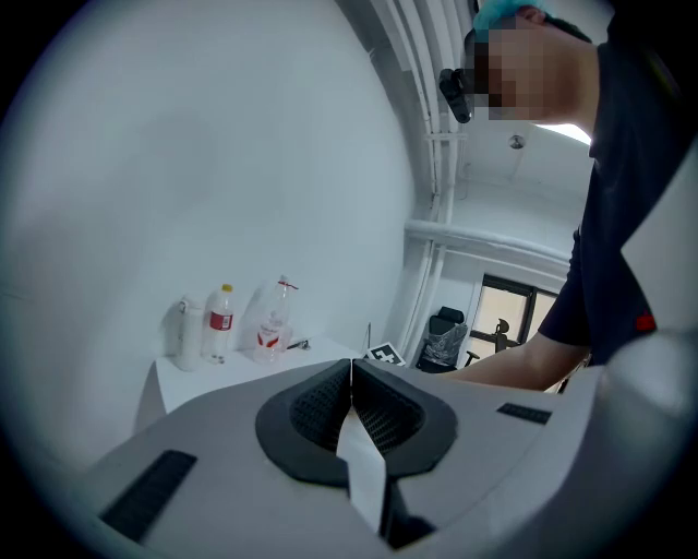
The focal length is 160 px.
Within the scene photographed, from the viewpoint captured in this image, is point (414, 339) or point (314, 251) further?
point (414, 339)

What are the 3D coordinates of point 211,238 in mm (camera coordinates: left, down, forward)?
(381, -111, 365)

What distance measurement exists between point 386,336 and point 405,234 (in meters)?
1.45

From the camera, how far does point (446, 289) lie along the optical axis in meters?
2.06

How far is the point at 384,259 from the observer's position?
1.57 metres

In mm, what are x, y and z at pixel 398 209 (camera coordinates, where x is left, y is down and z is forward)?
(-510, -741, 1630)

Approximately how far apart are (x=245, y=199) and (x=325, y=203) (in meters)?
0.38

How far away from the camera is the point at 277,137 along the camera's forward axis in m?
0.43

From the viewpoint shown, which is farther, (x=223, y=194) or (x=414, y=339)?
(x=414, y=339)

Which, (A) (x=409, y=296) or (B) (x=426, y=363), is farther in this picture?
(A) (x=409, y=296)

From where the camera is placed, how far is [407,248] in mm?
2290

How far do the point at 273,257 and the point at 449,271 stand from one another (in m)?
2.24

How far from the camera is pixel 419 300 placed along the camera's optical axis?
206.2 cm

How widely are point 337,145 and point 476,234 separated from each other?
175.5 centimetres

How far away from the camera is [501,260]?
5.882ft

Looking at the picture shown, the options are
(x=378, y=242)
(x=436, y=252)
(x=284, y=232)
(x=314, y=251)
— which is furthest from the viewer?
(x=436, y=252)

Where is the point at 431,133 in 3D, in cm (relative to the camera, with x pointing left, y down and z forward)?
(-80.0, -143.9, 121.5)

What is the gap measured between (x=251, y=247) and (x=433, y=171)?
218.4 centimetres

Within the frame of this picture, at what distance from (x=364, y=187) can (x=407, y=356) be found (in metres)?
2.04

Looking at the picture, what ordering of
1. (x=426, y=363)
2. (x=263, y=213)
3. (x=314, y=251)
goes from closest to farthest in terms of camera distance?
(x=263, y=213), (x=314, y=251), (x=426, y=363)

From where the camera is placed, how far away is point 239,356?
47.1 centimetres

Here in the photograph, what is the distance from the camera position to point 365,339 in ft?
5.38

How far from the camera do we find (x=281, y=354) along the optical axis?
1.967 feet
